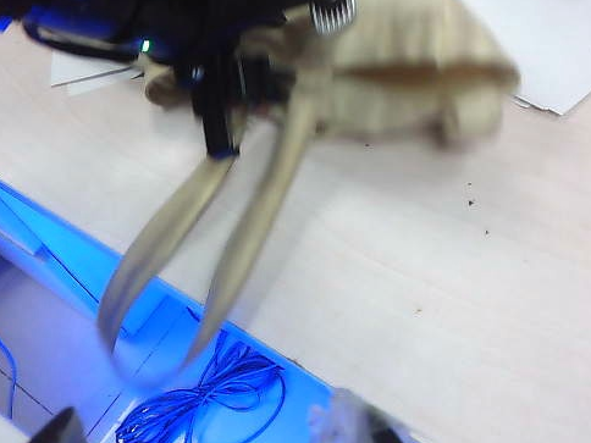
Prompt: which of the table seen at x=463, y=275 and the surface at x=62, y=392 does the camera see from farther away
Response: surface at x=62, y=392

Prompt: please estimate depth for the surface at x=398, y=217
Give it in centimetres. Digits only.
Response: 37.0

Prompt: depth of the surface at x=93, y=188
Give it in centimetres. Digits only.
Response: 40.9

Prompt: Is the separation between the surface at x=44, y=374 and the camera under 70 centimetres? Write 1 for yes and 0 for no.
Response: 0

